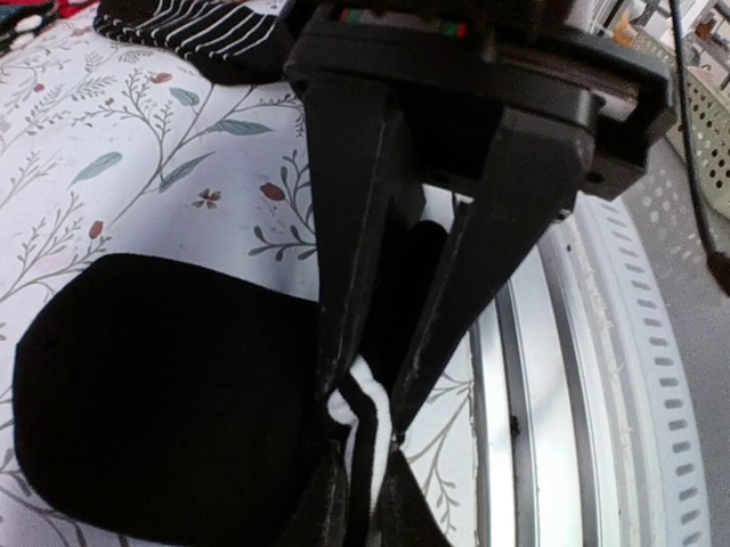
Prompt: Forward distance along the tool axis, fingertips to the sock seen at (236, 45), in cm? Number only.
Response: 17.4

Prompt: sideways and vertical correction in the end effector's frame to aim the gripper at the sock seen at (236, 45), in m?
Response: 0.076 to the left; 0.122 up

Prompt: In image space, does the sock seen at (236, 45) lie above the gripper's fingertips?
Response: yes

